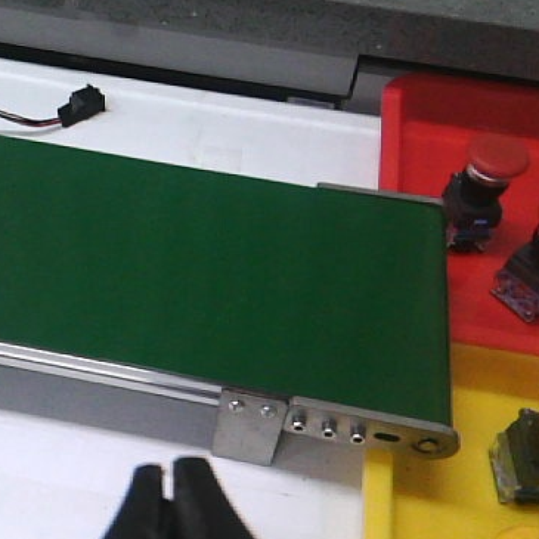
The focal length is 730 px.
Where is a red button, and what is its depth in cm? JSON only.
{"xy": [499, 158], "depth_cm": 44.5}
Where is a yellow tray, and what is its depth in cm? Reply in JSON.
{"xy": [433, 514], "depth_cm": 39.0}
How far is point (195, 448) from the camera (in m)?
0.412
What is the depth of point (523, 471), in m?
0.371
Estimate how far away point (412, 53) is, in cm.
53.2
